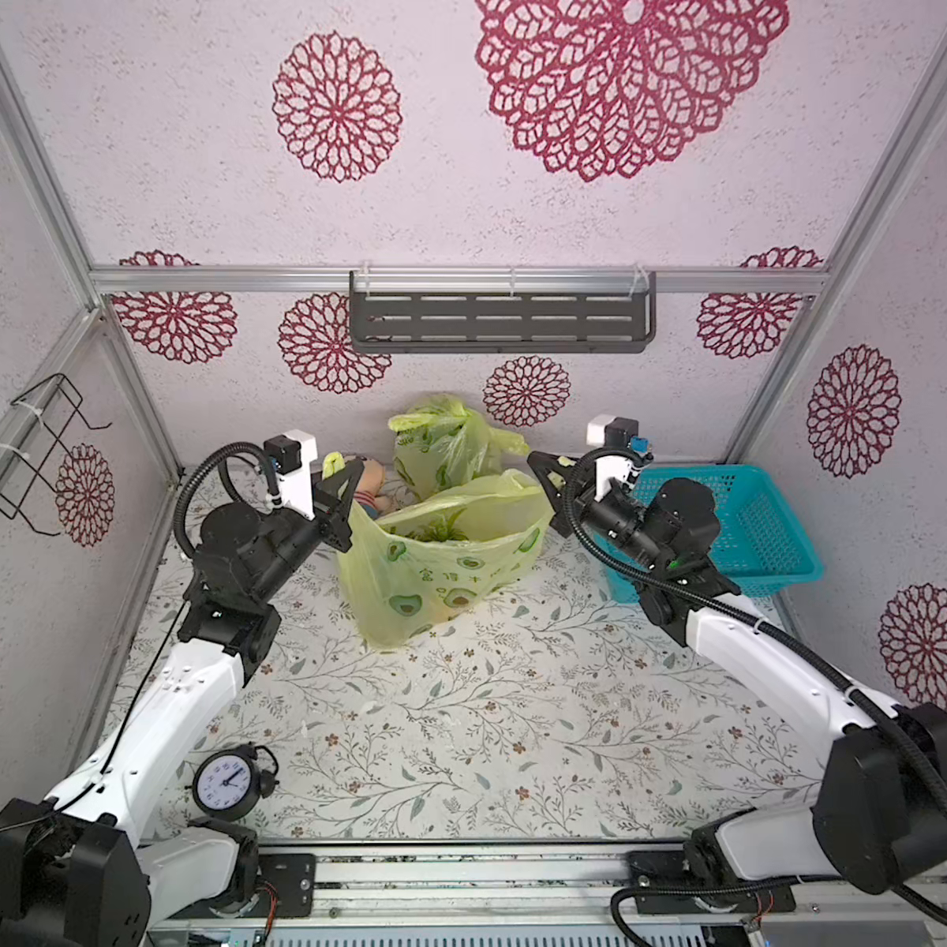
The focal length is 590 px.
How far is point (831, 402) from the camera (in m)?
0.986
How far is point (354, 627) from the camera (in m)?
0.993
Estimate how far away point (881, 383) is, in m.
0.878
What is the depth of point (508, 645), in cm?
98.0
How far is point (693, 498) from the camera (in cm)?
59.6
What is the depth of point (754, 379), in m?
1.125
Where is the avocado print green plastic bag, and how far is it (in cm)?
(443, 443), 96.8 cm
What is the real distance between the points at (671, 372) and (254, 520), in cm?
88.9
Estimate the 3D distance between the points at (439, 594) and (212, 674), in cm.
44.2
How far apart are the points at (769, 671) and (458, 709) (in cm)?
49.1
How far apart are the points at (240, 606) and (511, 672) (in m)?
0.506
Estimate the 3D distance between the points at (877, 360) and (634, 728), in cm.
66.5
